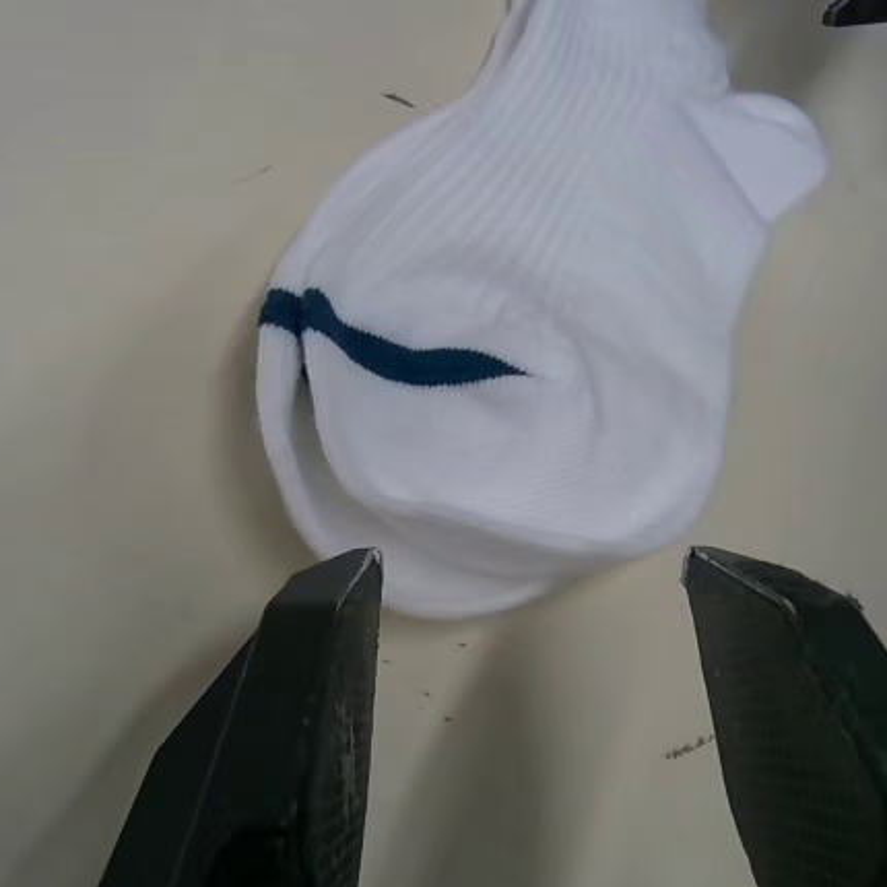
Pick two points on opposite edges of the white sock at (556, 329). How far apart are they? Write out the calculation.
Physical size ~ 9.3 cm
Edge pixels: (378, 146), (709, 486)
Size in the image = sqrt((709 - 378)**2 + (486 - 146)**2) = 475 px
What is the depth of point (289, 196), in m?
0.15
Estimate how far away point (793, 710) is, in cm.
7.0
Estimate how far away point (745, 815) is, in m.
0.08
